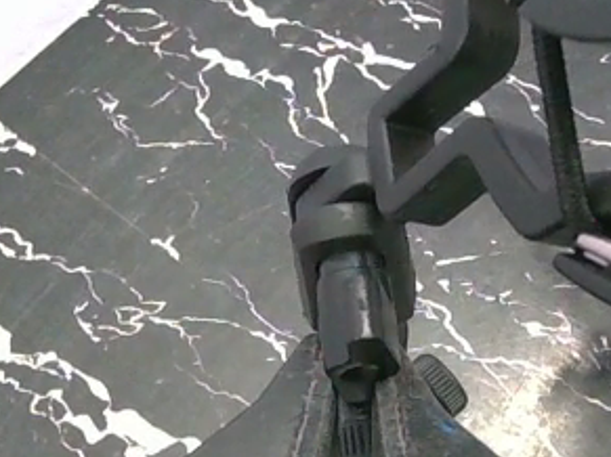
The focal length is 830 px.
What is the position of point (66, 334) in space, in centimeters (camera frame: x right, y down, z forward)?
(-10.2, 4.5, 35.7)

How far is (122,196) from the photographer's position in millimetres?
387

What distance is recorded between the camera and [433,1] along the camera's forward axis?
0.42 meters

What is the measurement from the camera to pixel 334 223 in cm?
12.9

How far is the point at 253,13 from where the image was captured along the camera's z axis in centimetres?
43.1

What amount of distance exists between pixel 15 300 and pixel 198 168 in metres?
0.10

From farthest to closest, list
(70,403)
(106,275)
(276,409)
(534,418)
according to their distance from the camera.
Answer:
(106,275) > (70,403) > (534,418) > (276,409)

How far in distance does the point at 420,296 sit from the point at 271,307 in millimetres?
64

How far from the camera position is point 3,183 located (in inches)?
15.65

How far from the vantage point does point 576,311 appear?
336 millimetres

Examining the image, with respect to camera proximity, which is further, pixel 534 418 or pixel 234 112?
pixel 234 112

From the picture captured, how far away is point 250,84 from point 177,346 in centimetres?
13.7

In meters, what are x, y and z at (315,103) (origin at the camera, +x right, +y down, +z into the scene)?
(0.006, -0.060, 0.400)

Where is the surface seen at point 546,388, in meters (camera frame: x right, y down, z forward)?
(0.097, 0.064, 0.322)

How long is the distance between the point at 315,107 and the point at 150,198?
0.293 ft

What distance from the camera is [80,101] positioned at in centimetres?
41.6

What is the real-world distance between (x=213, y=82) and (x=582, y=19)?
1.110 feet

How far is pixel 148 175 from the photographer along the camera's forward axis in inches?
15.39

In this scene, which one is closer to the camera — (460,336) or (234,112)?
(460,336)

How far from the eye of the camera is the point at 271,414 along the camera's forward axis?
0.10 meters

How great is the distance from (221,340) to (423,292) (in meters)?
0.09

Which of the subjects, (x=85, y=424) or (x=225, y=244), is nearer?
(x=85, y=424)

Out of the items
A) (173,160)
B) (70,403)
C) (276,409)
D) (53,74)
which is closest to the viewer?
(276,409)
